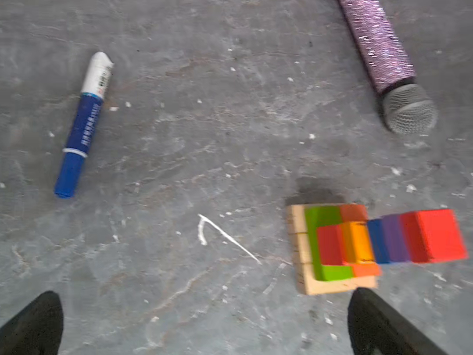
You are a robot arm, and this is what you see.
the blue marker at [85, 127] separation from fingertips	20 cm
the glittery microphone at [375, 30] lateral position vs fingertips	21 cm right
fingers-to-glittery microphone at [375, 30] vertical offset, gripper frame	4 cm up
